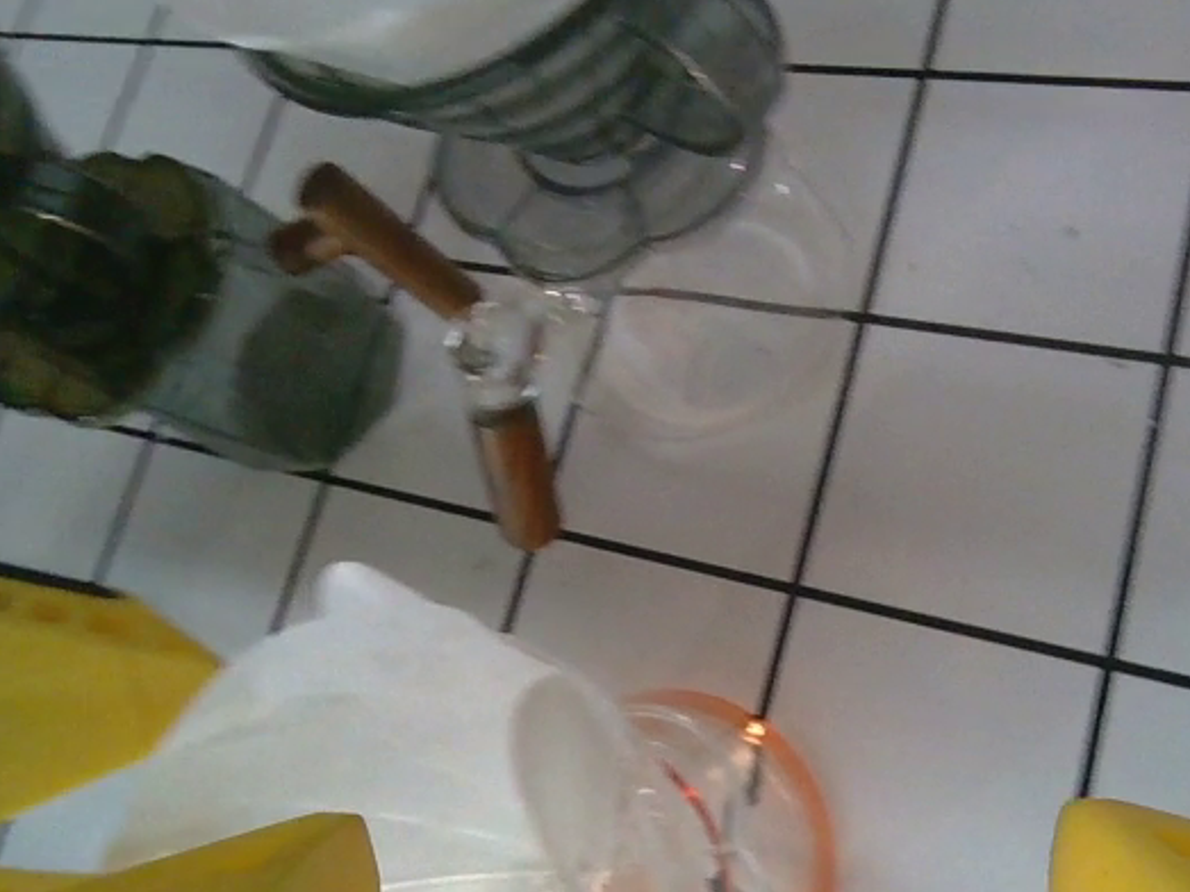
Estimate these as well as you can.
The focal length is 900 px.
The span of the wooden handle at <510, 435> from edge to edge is 0.020 meters.
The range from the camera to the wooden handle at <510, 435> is 0.254 meters.
